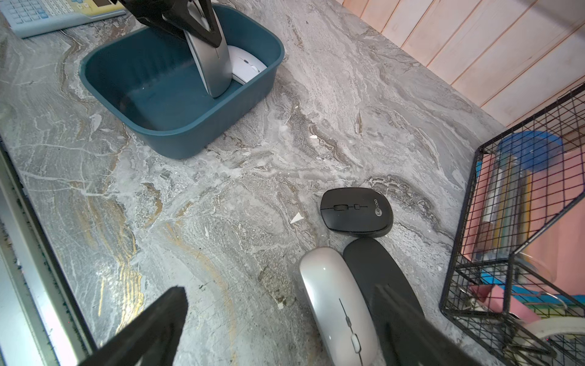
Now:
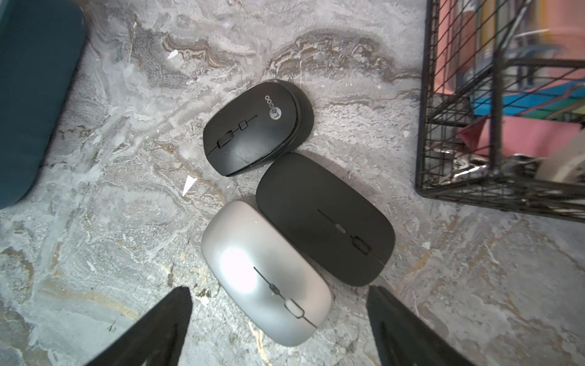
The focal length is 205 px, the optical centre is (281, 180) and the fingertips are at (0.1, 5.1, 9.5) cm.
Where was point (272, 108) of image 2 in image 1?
[377, 208]
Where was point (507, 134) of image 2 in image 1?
[510, 298]
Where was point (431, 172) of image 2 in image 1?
[450, 301]
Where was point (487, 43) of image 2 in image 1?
[497, 248]
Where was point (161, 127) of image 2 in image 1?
[291, 173]
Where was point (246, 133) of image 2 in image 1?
[356, 212]
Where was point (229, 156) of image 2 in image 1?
[339, 218]
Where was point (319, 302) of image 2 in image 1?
[371, 349]
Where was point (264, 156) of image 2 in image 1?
[359, 232]
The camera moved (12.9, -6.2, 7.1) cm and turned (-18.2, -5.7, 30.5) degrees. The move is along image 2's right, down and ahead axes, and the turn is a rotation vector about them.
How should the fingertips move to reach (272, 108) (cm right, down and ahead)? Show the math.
Same point in image 1: (377, 208)
Lens distortion: small
Without the rotation = (377, 208) rotated by (18.2, 5.7, -30.5) degrees = (391, 80)
Shift in x = 391 − 272 = 119 px
Pixels from centre = 391 − 281 = 110 px
Depth = (focal length × move right − pixels from centre × move ahead) ÷ shift = (205 × 12.9 − 110 × 7.1) ÷ 119 = (2644.5 − 781) ÷ 119 = 1863.5 ÷ 119 = 15.7 cm
Right of the camera ≈ -0.7 cm
Down from the camera ≈ -5.1 cm
Offset = (right, down, depth) − fingertips = (-0.7, -5.1, 15.7) − (0.1, 5.1, 9.5) = (-0.8, -10.2, 6.2) cm
Between the fingers? no
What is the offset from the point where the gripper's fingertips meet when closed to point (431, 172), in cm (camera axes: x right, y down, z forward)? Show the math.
Same point in image 1: (450, 301)
Lens distortion: small
Without the rotation = (450, 301) rotated by (18.2, 5.7, -30.5) degrees = (499, 129)
Shift in x = 499 − 431 = 68 px
Pixels from centre = 499 − 281 = 218 px
Depth = (focal length × move right − pixels from centre × move ahead) ÷ shift = (205 × 12.9 − 218 × 7.1) ÷ 68 = (2644.5 − 1547.8) ÷ 68 = 1096.7 ÷ 68 = 16.1 cm
Right of the camera = (x − centre x) × depth ÷ focal length = (431 − 281) × 16.1 ÷ 205 = 11.8 cm
Down from the camera = (y − centre y) × depth ÷ focal length = (172 − 180) × 16.1 ÷ 205 = -0.6 cm
Offset = (right, down, depth) − fingertips = (11.8, -0.6, 16.1) − (0.1, 5.1, 9.5) = (11.7, -5.7, 6.6) cm
Between the fingers? no
